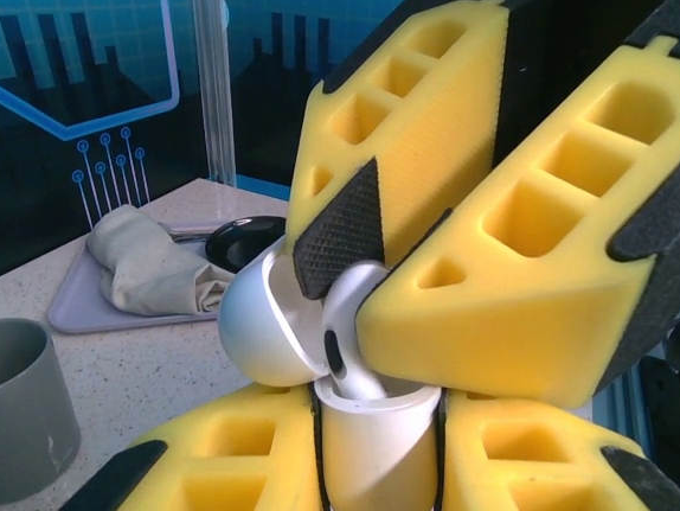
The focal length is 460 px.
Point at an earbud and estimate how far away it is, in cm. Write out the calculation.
Location: (351, 345)
Edges: (355, 263), (355, 398)
Span in the image = 398 - 263 = 135 px
Physical span: about 2.2 cm
Depth = focal length * physical span / span in the image = 460 * 2.2 / 135 = 7.5 cm
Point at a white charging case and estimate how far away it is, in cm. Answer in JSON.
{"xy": [376, 452], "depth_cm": 6.6}
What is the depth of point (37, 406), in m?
0.325
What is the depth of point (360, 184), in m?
0.078
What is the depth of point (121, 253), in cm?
56.3
